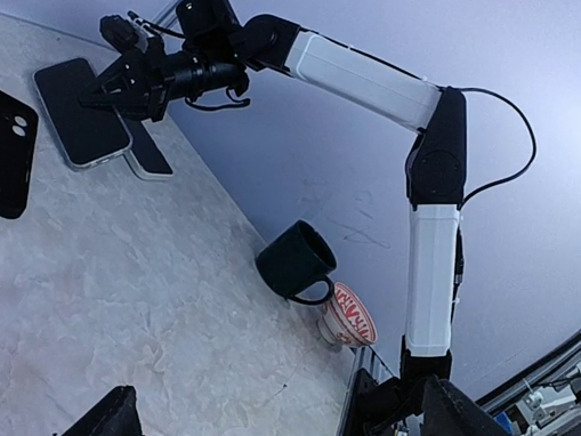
Can you tell if the spot at pixel x=289, y=139 is closer to the camera than the spot at pixel x=55, y=369? (yes/no)
no

The spot at pixel x=34, y=402 and the spot at pixel x=274, y=312: which is further from the camera?
the spot at pixel x=274, y=312

Length of the straight line joining the spot at pixel x=179, y=293 and the spot at pixel x=55, y=369? Answer in millimeters.
178mm

Give me the direct distance from the spot at pixel x=26, y=167 to the spot at pixel x=274, y=312. Answer in millimeters.
357mm

Which is at a greater distance from the camera, the spot at pixel x=477, y=285 or the spot at pixel x=26, y=167?
the spot at pixel x=477, y=285

Please estimate how far the spot at pixel x=289, y=139 lies from the spot at pixel x=477, y=285. Answer in millimeters.
436mm

Estimate how far from the lens the spot at pixel x=179, y=293 is. Answer in millimeters.
394mm

